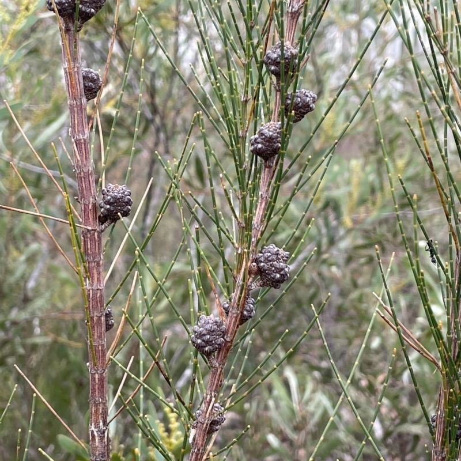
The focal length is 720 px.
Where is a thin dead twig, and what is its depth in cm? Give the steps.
Location: (42, 219)
Endpoints: (11, 162), (75, 272)
Size in pixels = √((75 − 11)² + (272 − 162)²) = 127 px
Physical size ≈ 4.5 cm
Depth = focal length × physical size / size in pixels = 720 × 4.5 / 127 = 25.5 cm
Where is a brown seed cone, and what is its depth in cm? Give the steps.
Location: (272, 266)
Endpoints: (271, 243), (273, 287)
Size in pixels = √((273 − 271)² + (287 − 243)²) = 44 px
Physical size ≈ 1.5 cm
Depth = focal length × physical size / size in pixels = 720 × 1.5 / 44 = 24.5 cm
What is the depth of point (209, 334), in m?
0.23
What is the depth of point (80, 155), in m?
0.24
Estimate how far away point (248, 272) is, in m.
0.24
